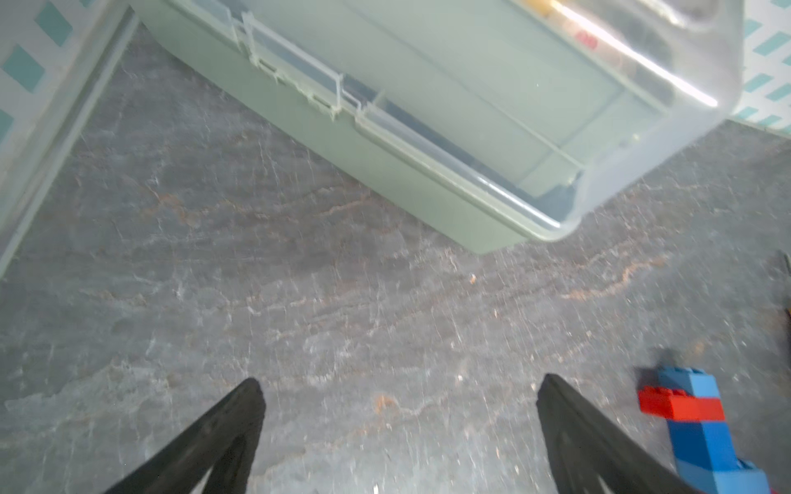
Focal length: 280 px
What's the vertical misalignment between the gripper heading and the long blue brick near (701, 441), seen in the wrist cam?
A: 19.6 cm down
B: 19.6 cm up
A
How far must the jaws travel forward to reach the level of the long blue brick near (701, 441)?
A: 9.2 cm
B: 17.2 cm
A
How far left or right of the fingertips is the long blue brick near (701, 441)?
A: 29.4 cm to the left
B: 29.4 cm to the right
B
